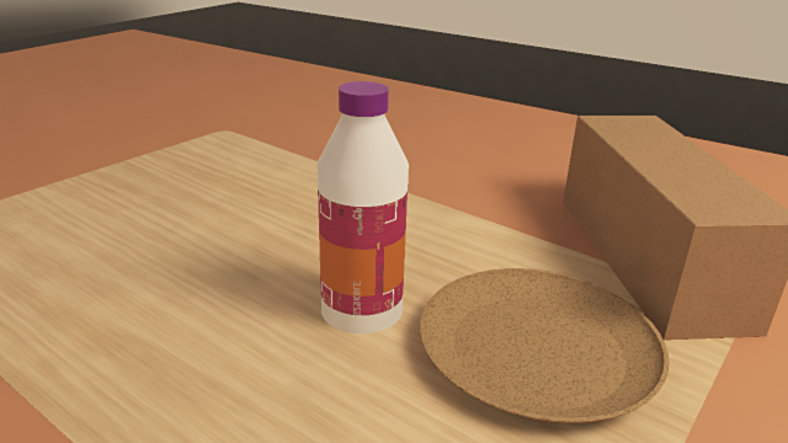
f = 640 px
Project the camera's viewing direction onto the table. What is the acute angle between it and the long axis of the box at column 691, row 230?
6°

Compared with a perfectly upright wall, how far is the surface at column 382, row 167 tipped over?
27°

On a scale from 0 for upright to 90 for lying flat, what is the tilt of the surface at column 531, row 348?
90°

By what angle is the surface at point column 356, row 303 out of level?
90°

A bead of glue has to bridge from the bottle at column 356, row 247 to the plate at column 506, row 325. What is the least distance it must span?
0.018 meters

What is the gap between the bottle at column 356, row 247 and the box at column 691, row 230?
0.173 meters

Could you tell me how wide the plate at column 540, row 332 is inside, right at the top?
0.151 meters

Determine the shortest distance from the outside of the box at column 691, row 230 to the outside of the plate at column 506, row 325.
0.011 meters

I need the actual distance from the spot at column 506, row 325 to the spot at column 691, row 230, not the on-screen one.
0.133 meters

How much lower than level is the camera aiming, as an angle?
28°

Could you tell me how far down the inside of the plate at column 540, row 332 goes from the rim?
0.013 meters

